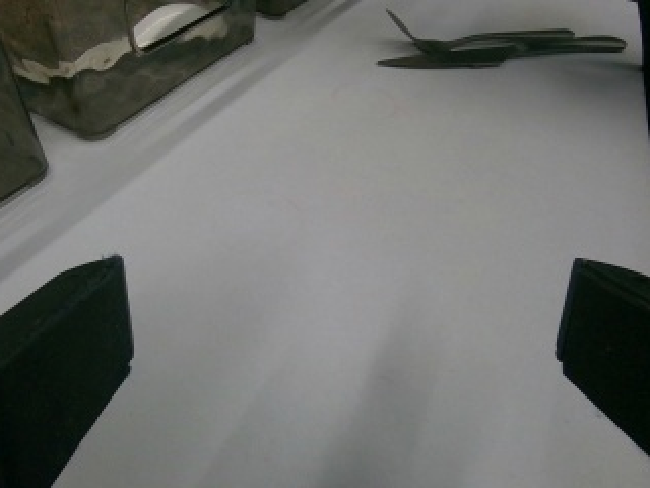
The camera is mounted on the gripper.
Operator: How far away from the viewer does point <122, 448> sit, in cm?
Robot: I'd estimate 12.7 cm.
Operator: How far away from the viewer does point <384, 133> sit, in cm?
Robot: I'd estimate 25.2 cm.
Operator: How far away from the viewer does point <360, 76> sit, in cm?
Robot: I'd estimate 29.1 cm.
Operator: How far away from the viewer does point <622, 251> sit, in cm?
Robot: I'd estimate 21.5 cm.
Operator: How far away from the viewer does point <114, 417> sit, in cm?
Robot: I'd estimate 13.2 cm.
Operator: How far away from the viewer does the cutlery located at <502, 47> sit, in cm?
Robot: I'd estimate 33.8 cm.
